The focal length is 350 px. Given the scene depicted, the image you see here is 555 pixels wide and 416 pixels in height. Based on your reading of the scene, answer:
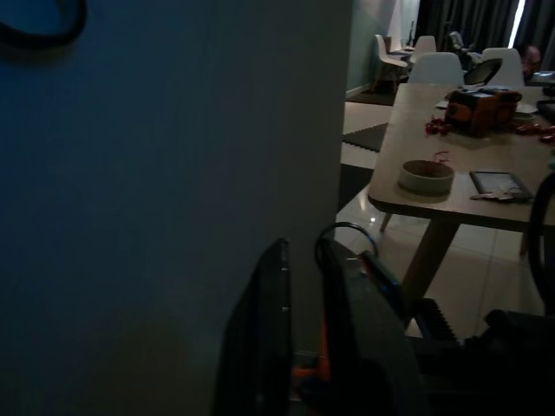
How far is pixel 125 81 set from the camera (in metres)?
0.191

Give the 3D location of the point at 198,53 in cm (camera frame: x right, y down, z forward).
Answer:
(-5.4, -10.7, 23.5)

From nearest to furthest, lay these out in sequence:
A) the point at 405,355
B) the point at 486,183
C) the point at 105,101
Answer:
1. the point at 405,355
2. the point at 105,101
3. the point at 486,183

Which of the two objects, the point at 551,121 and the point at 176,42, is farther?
the point at 551,121

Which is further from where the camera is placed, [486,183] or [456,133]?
[456,133]

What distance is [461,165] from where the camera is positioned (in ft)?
2.204

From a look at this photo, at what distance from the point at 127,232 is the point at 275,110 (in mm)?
194

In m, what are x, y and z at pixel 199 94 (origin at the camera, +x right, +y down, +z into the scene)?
(-0.055, -0.082, 0.246)

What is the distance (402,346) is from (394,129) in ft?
2.866

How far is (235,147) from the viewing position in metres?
0.298

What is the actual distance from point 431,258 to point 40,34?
708 millimetres

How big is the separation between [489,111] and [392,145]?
0.976 feet

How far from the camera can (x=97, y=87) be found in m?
0.178

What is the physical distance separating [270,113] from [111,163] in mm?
182

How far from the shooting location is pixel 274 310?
0.257 ft

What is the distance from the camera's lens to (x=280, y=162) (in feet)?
1.251

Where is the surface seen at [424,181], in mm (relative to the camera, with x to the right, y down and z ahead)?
(244, -47, 573)

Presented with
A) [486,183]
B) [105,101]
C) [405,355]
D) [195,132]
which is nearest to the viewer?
[405,355]

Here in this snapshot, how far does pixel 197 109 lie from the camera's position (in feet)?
0.809

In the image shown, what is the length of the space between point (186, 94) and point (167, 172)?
55 mm

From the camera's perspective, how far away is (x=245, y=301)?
8.6 centimetres

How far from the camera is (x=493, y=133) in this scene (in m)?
0.859
